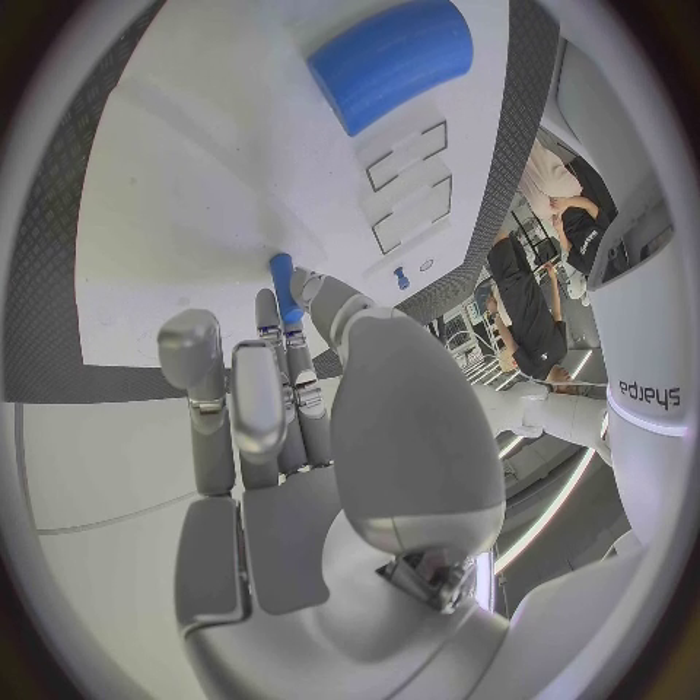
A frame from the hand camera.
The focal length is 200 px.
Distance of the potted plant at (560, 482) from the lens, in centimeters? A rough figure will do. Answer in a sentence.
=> This image doesn't seem to have a potted plant in it.
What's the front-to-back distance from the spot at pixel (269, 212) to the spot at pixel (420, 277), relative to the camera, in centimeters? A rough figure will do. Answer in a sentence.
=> Along the optical axis, the spot at pixel (420, 277) is offset behind the spot at pixel (269, 212) by 17 centimeters.
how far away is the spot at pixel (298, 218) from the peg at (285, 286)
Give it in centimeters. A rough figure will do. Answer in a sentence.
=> The real-world distance between the peg at (285, 286) and the spot at pixel (298, 218) is approximately 4 centimeters.
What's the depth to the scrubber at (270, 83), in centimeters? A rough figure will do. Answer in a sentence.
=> I can't spot any scrubber.
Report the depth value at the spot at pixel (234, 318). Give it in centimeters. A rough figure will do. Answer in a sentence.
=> The distance from the camera to the spot at pixel (234, 318) comes out to 17 centimeters.
